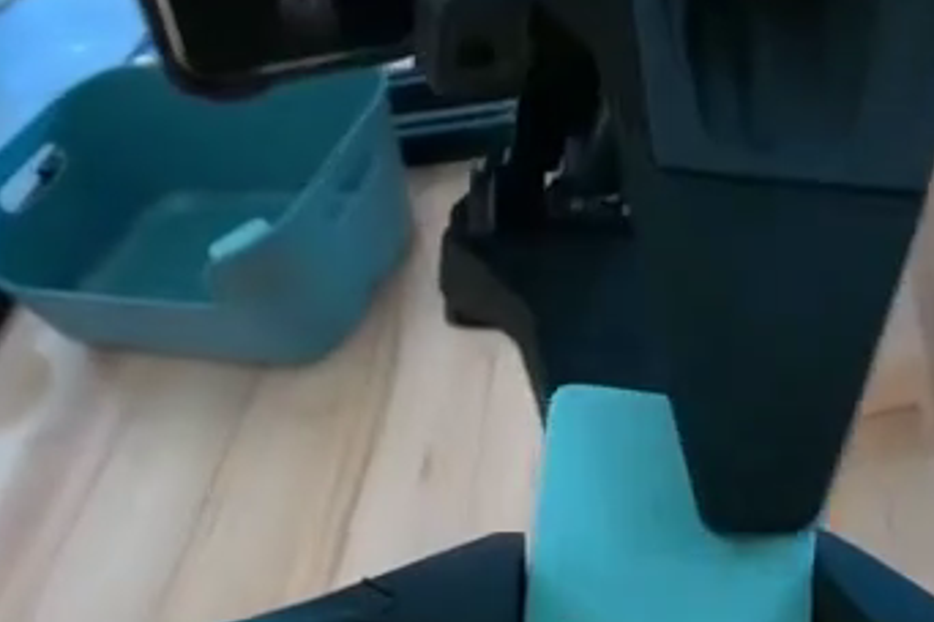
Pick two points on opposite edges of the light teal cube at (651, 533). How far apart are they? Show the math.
True size ≈ 2.9 cm
Endpoints: (533, 517), (812, 556)
Size in pixels = √((812 - 533)² + (556 - 517)²) = 282 px
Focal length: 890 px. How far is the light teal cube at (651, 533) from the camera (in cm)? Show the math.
Distance from the camera = focal length · true size / size in pixels = 890 · 2.9 / 282 = 9.2 cm
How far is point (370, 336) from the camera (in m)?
0.413
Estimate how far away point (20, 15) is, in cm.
306.0
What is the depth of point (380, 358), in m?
0.402
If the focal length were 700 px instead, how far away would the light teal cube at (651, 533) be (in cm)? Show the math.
Distance from the camera = focal length · true size / size in pixels = 700 · 2.9 / 282 = 7.2 cm
